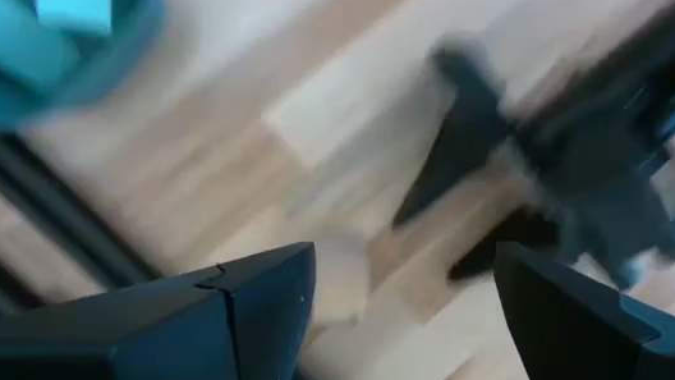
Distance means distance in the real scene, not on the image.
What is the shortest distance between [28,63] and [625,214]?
289 mm

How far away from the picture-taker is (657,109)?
7.89 inches

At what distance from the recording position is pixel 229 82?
0.814 feet

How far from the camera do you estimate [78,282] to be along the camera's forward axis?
0.811 feet

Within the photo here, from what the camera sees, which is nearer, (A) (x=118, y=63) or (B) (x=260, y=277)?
(B) (x=260, y=277)

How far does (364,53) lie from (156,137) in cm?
13.4

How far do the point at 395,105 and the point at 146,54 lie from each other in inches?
5.85

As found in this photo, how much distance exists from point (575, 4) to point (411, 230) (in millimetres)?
195

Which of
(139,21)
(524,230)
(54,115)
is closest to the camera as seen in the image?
(139,21)

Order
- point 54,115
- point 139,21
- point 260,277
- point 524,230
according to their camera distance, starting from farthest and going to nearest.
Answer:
point 524,230 > point 54,115 > point 139,21 > point 260,277

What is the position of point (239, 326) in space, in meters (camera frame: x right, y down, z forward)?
(-0.015, 0.022, 0.066)

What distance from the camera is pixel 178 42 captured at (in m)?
0.242

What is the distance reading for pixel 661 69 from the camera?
0.194m

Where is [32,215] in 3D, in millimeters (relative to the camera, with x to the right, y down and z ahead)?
(-164, 14, 234)

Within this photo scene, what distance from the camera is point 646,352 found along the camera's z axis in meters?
0.053

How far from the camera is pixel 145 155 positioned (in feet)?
0.807

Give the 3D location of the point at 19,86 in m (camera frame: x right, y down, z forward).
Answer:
(-0.152, -0.050, 0.209)

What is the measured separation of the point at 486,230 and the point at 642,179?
120 millimetres

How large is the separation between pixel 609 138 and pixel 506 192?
9.1 centimetres

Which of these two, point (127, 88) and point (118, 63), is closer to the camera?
point (118, 63)

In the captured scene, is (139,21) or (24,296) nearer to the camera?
(139,21)

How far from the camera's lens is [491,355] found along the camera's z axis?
29.4cm

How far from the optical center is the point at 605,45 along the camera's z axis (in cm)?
28.0
